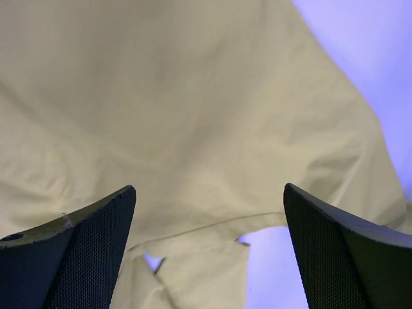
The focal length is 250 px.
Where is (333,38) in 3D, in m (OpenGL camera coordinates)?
(0.150, 0.141, -0.302)

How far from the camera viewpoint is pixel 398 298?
6.1cm

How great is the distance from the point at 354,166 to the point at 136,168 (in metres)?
0.358

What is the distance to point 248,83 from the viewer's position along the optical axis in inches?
10.44

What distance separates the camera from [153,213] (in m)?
0.264

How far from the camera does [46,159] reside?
0.656ft

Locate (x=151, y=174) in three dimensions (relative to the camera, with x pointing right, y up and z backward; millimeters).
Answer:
(-56, -19, -248)

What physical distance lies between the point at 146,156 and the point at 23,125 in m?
0.098

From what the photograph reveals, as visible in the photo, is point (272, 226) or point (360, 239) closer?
point (360, 239)

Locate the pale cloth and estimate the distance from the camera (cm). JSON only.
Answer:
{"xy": [193, 116], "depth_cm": 24.8}

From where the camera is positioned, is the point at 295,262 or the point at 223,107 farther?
the point at 295,262

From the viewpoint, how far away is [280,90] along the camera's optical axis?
0.947 feet

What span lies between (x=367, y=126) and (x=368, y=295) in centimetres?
39.5

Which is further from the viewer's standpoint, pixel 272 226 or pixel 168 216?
pixel 272 226

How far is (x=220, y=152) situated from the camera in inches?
10.96

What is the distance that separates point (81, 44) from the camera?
0.185 metres

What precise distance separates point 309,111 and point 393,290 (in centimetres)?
28.9

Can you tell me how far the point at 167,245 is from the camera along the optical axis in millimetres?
288
